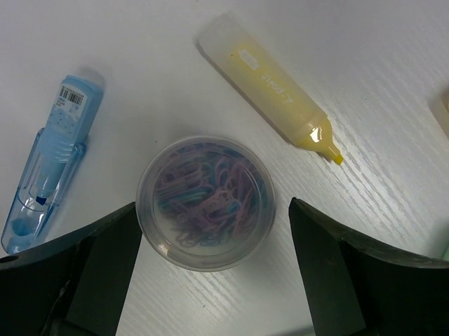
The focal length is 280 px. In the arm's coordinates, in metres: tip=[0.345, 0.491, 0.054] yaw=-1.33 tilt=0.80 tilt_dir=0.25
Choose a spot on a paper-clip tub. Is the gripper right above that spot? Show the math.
Paper-clip tub: pixel (206, 201)
Spot straight below the gripper: (216, 206)
Gap right in the image ≈ -0.004 m
Gap up in the image ≈ 0.006 m
Image right, in the arm's axes = (cos(yaw), sin(yaw)) = (cos(-1.33), sin(-1.33)) = (0.238, -0.971)
Image up, in the arm's axes = (-sin(yaw), cos(yaw)) = (0.971, 0.238)
Move = gap right × image right + gap up × image up = -0.004 × (0.238, -0.971) + 0.006 × (0.971, 0.238) = (0.005, 0.005) m
New position = tip + move = (0.345, 0.491) + (0.005, 0.005) = (0.350, 0.496) m
Length of the move = √(0.005² + 0.005²) = 0.007 m
Lined up (within 0.02 m)? 0.007 < 0.02, so yes
